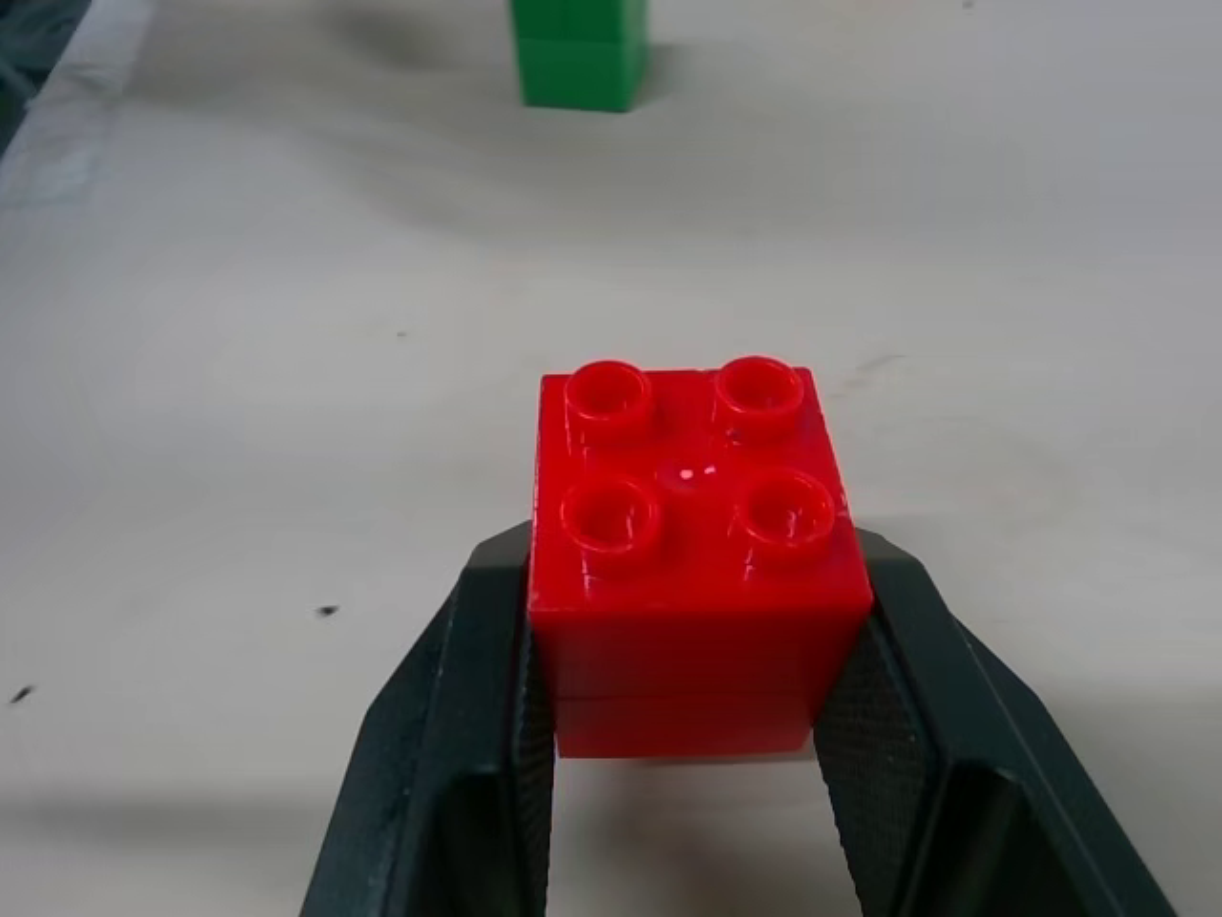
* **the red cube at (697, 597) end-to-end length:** 44 millimeters
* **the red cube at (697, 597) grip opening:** 31 millimeters
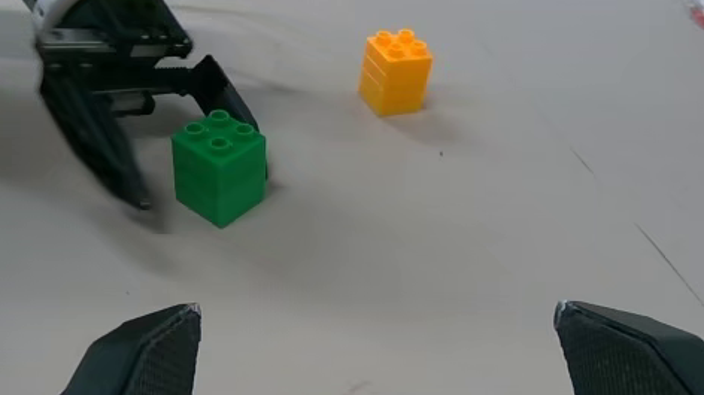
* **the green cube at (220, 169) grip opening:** 42 millimeters
